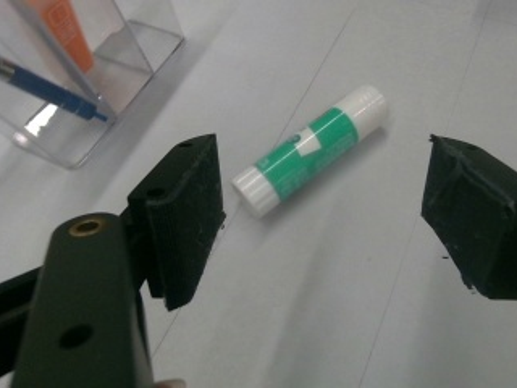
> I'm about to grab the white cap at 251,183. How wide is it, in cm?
Roughly 1.5 cm.
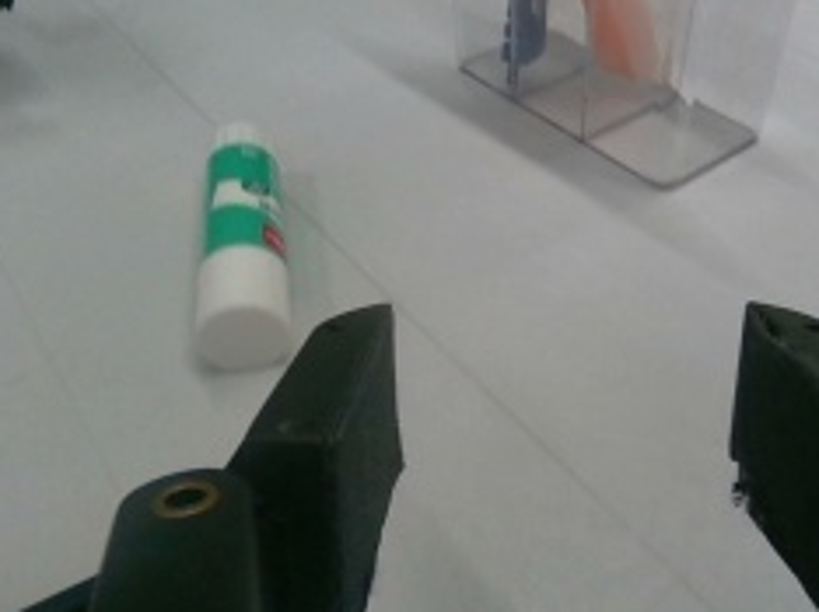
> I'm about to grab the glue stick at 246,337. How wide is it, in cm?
Roughly 2.1 cm.
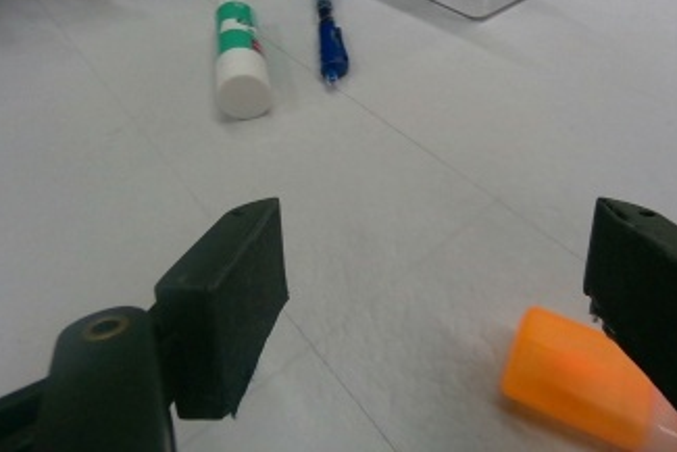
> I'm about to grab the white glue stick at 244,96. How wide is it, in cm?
Roughly 2.0 cm.
